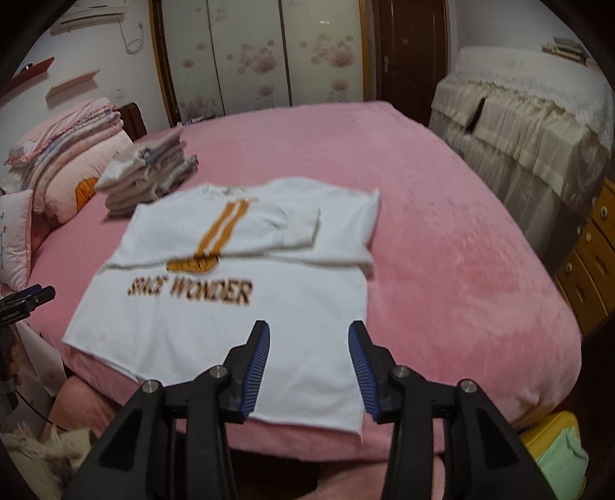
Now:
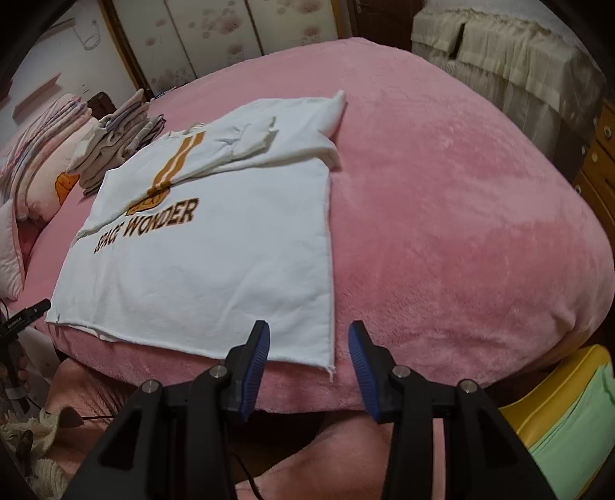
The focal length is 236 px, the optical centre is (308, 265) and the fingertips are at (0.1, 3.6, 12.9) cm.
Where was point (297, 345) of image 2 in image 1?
[335, 417]
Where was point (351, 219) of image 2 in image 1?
[381, 327]
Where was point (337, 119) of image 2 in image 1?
[373, 225]
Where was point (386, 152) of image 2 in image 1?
[410, 267]
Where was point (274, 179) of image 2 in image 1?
[322, 282]
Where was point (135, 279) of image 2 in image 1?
[187, 343]
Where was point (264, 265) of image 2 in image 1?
[315, 359]
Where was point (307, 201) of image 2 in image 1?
[351, 311]
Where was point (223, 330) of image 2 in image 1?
[281, 403]
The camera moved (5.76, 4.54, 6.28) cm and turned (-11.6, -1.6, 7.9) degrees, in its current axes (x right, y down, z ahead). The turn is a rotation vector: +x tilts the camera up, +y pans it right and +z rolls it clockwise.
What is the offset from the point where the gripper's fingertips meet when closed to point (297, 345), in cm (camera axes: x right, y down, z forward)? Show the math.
In image 1: (335, 417)
Lens distortion: too large to triangulate
Estimated depth ~ 14.9 cm
Right of the camera ~ -0.7 cm
Down from the camera ~ 5.3 cm
Offset = (right, down, depth) - fingertips = (-0.7, 5.3, 14.9) - (0.1, 3.6, 12.9) = (-0.8, 1.7, 2.0) cm
Is that point where the fingertips would close? no
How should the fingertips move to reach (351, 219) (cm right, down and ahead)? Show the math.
In image 1: (381, 327)
Lens distortion: too large to triangulate
Estimated depth ~ 18.4 cm
Right of the camera = (x - centre x) * depth / focal length = (351 - 308) * 18.4 / 236 = 3.4 cm
Down from the camera = (y - centre y) * depth / focal length = (219 - 265) * 18.4 / 236 = -3.6 cm
Offset = (right, down, depth) - fingertips = (3.4, -3.6, 18.4) - (0.1, 3.6, 12.9) = (3.3, -7.2, 5.5) cm
Is that point where the fingertips would close? no
